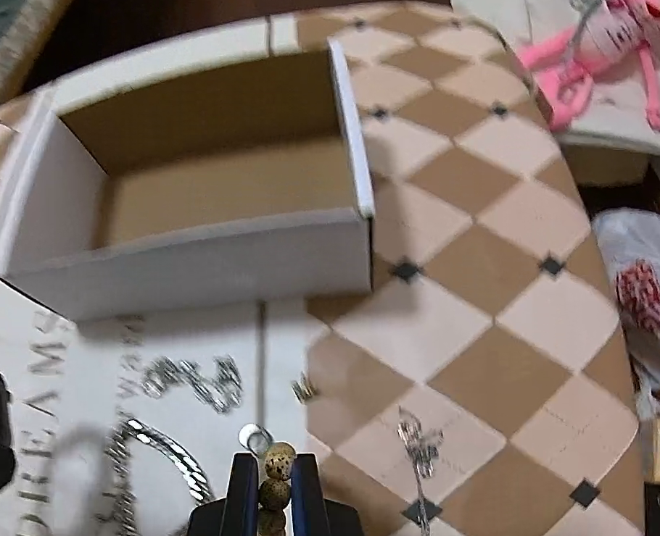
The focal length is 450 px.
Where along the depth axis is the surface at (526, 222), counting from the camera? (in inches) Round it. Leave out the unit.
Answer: 9
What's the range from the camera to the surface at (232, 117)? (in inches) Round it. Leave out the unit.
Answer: 10
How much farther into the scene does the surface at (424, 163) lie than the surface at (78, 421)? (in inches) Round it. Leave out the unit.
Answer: 2
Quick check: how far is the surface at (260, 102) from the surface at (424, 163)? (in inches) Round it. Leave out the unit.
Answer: 4
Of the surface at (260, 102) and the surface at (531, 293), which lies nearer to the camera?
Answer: surface at (531, 293)
